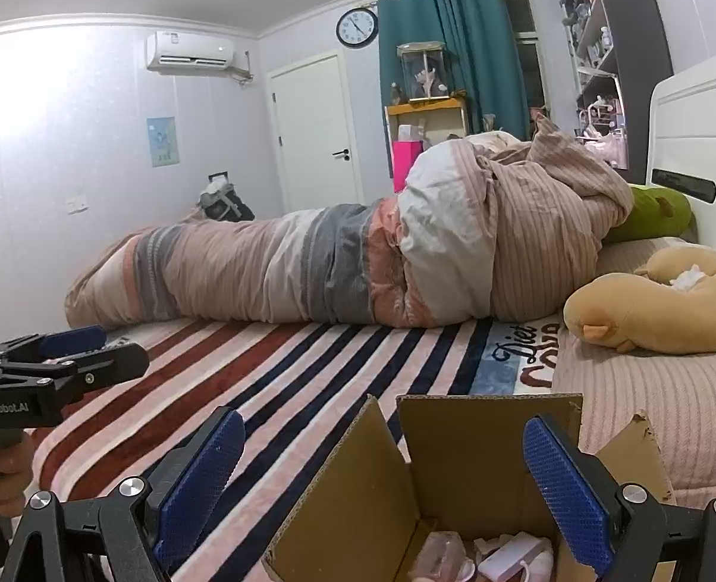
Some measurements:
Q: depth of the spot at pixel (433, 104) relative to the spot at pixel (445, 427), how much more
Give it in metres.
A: Roughly 2.28m farther from the camera.
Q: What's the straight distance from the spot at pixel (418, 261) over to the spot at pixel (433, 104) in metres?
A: Roughly 2.37m.
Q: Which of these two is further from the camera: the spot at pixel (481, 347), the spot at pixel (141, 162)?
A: It's the spot at pixel (141, 162).
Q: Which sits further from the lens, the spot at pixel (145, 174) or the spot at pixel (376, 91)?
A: I'd go with the spot at pixel (376, 91).
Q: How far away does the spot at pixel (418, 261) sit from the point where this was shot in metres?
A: Maybe 0.64m.
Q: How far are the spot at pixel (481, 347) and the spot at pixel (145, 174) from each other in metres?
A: They're about 2.70m apart.
